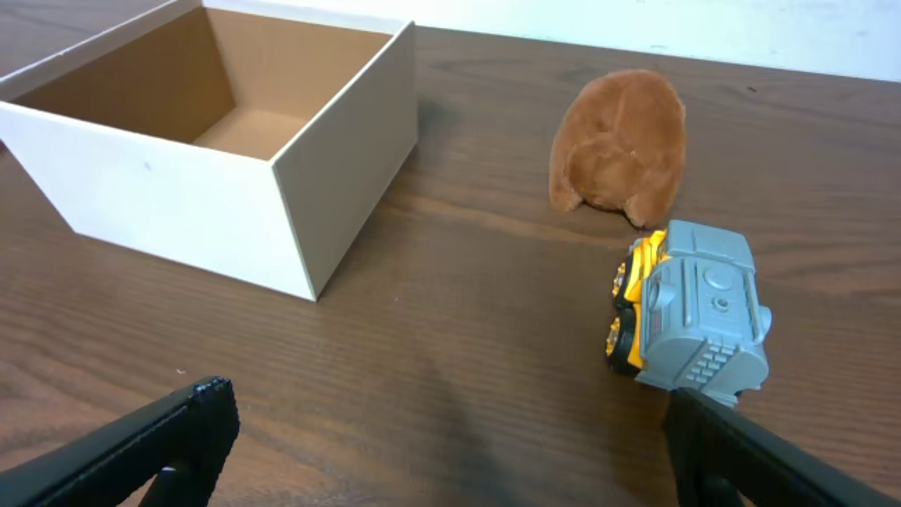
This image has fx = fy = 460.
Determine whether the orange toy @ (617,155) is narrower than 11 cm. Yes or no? Yes
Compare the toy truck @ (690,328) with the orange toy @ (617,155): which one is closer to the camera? The toy truck
